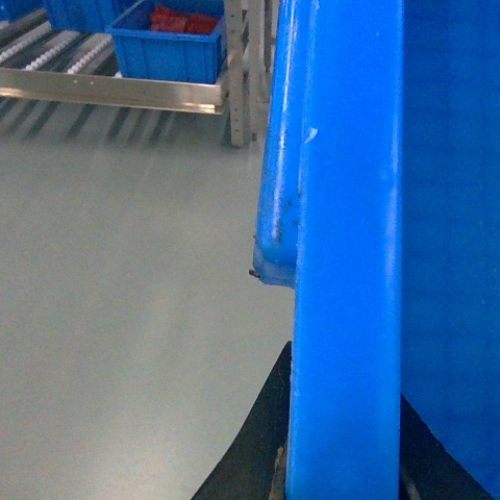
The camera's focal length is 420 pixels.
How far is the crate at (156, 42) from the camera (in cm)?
136.6
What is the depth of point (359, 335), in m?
0.064
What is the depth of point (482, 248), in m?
0.222
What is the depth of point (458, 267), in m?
0.219
